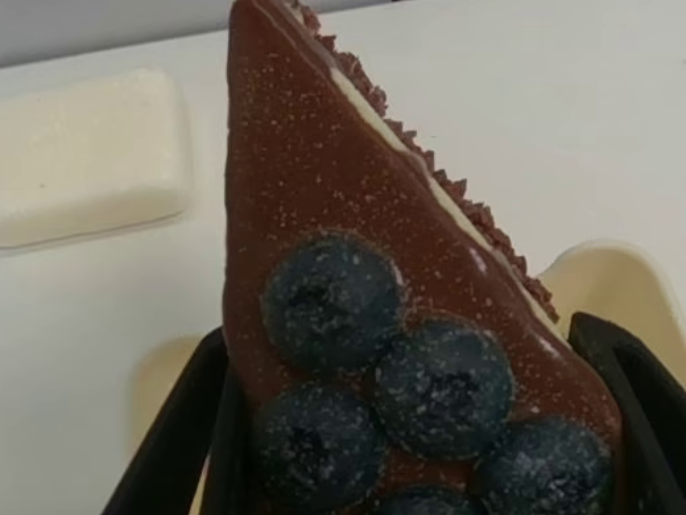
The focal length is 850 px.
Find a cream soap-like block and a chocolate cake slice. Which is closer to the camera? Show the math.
Cream soap-like block: pixel (81, 155), depth ≈ 34.1 cm
Chocolate cake slice: pixel (395, 410), depth ≈ 10.7 cm
Comparison: 10.7 < 34.1
Closer to the camera: chocolate cake slice
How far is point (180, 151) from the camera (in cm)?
34.1
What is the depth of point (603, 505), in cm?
10.8
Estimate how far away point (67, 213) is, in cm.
34.0
